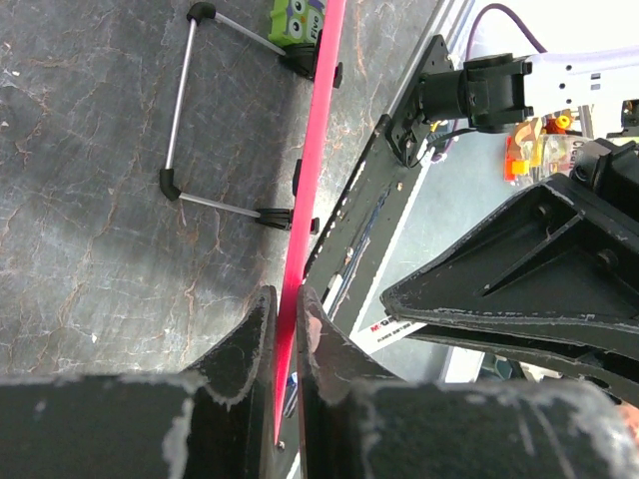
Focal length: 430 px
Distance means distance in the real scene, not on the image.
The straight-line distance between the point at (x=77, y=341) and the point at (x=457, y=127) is 23.7 in.
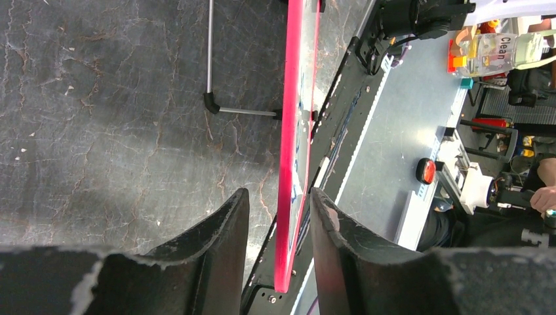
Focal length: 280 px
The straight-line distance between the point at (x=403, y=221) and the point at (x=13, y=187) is 28.2 in.
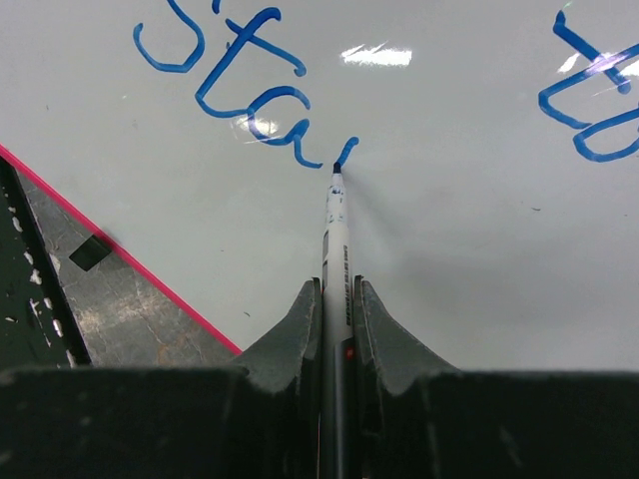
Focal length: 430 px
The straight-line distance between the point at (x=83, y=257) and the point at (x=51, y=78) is 3.9 in.
